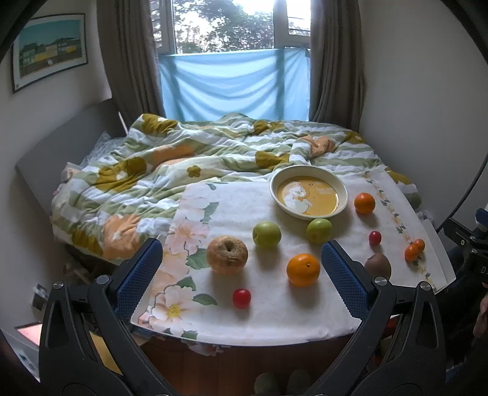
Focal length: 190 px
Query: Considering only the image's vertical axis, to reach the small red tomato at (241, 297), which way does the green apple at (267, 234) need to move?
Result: down
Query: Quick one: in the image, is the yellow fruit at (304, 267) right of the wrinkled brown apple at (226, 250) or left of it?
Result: right
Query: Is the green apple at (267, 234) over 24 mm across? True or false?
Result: true
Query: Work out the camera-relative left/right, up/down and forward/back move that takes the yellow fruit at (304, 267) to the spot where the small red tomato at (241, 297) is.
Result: left by 100 mm, down by 46 mm, back by 11 mm
